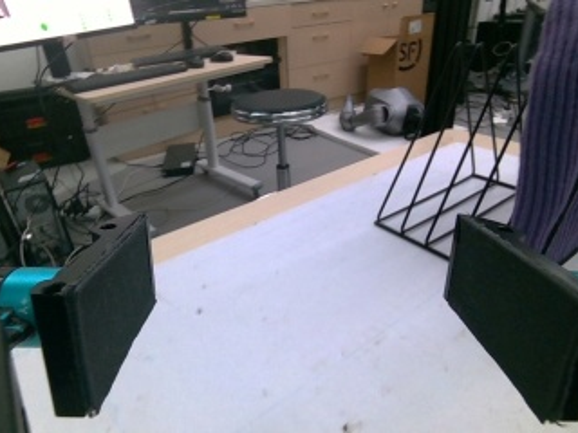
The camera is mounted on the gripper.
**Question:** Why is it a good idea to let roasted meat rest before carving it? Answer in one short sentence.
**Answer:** Resting helps the meat hold on to its juices when it is cut.

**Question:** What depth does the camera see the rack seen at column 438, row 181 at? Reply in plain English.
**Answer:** About 0.54 m.

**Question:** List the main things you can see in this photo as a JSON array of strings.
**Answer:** ["gripper fingers", "white work surface", "black wire rack", "purple ribbed fabric", "round stool", "desk", "monitor", "keyboard", "cardboard box", "wooden drawers", "cables"]

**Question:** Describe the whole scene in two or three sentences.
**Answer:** A white work surface with a pale wooden edge fills the foreground, with two black gripper fingers reaching in from the left and right. A black wire rack stands on the right beside a hanging piece of ribbed purple fabric. Behind the table is a cluttered room with a desk, a round stool, wooden drawers and cables on the floor.

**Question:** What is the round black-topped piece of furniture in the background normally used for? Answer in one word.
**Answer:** Sitting

